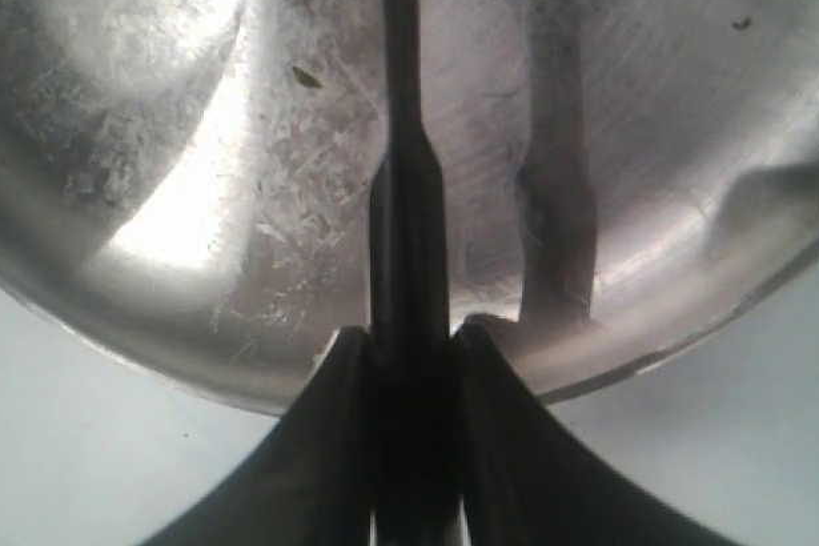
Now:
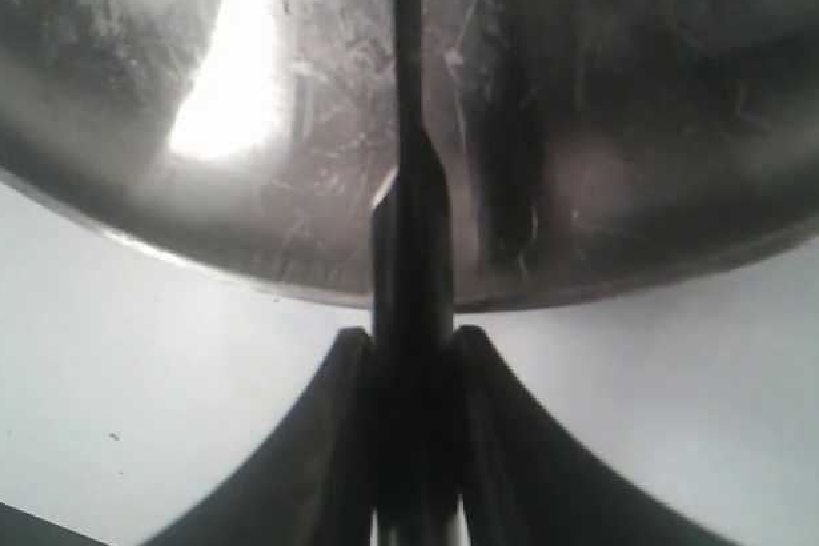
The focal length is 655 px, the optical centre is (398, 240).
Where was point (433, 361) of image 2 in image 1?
on the gripper
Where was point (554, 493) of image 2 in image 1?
on the gripper
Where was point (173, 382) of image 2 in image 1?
[78, 512]
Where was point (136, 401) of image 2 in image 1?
[41, 528]
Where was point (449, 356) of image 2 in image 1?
on the gripper
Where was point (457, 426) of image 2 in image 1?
on the gripper
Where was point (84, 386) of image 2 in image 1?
out of view
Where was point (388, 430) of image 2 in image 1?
on the gripper
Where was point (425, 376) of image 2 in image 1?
on the gripper
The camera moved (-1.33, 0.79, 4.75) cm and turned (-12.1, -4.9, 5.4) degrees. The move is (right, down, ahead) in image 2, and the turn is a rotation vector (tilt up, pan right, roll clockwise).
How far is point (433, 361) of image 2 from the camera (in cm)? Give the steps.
Match in image 1: it moves with the camera, so can't triangulate
Depth by eye: about 10.8 cm
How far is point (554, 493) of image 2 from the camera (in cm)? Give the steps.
Match in image 1: it moves with the camera, so can't triangulate
Depth by eye: about 6.9 cm
